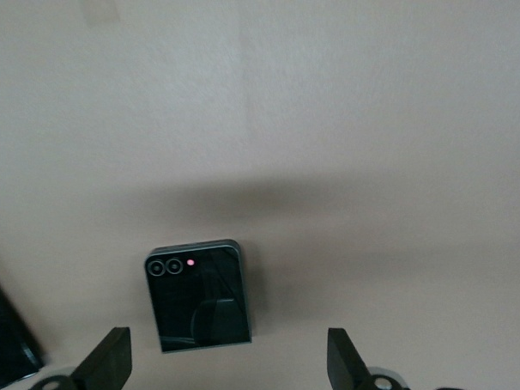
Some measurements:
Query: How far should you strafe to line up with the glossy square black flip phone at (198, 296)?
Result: left 29 millimetres
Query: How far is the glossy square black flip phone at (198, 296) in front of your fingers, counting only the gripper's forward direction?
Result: 86 millimetres
